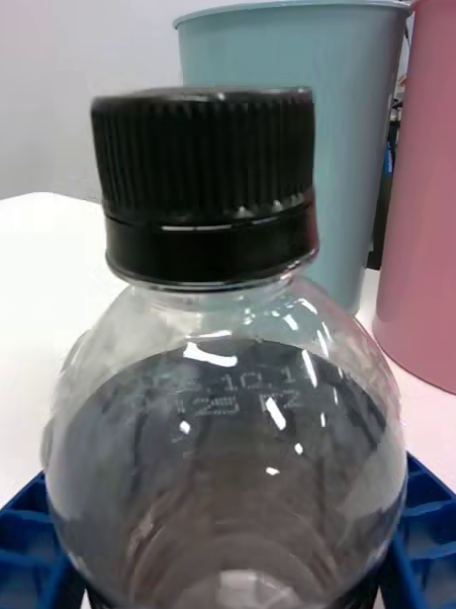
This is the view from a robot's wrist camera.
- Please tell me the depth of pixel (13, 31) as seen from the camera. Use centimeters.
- 110.5 cm
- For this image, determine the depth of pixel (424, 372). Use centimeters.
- 26.8 cm
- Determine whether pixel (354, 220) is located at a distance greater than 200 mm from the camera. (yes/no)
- Yes
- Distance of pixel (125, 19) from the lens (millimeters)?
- 1342 mm
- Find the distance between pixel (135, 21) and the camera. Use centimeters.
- 137.4 cm
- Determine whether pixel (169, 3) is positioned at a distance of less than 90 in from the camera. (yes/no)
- Yes
